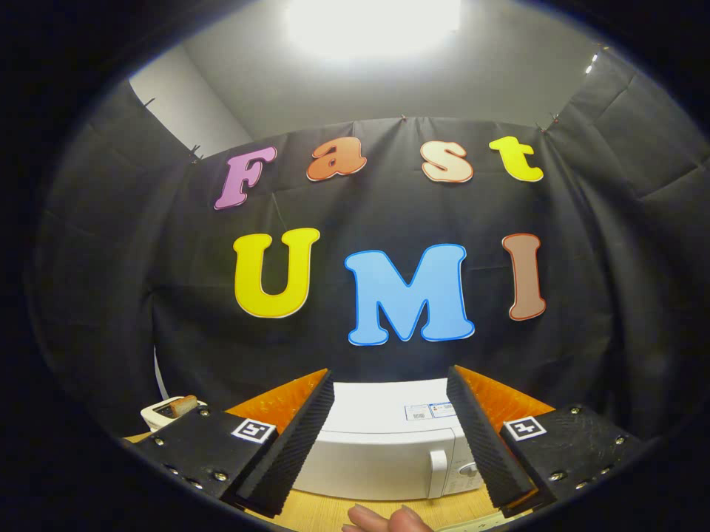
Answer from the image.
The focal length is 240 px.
[request] Need the closer of the point at 413,425 and the white microwave @ 384,443 to the camera.
1. the white microwave @ 384,443 2. the point at 413,425
[reply] 1. the white microwave @ 384,443
[request] Need the closer of the point at 210,363 and the point at 224,131 to the camera.
1. the point at 210,363 2. the point at 224,131
[reply] 1. the point at 210,363
[request] Need the closer of the point at 402,167 and the point at 524,271 to the camera.
1. the point at 524,271 2. the point at 402,167
[reply] 1. the point at 524,271
[request] How much is the distance from the white microwave @ 384,443 to the point at 357,224?
1. 31.9 centimeters 2. 15.8 centimeters 3. 64.5 centimeters
[reply] 3. 64.5 centimeters
[request] Where along the depth axis is the point at 357,224, counting from the camera?
1. 128.3 centimeters 2. 73.1 centimeters
[reply] 2. 73.1 centimeters
[request] Quick one: depth of the point at 562,141?
1. 116.2 centimeters 2. 65.0 centimeters
[reply] 2. 65.0 centimeters
[request] Please estimate how far the point at 402,167 lies from the point at 413,425.
1. 84.7 centimeters 2. 156.2 centimeters
[reply] 1. 84.7 centimeters
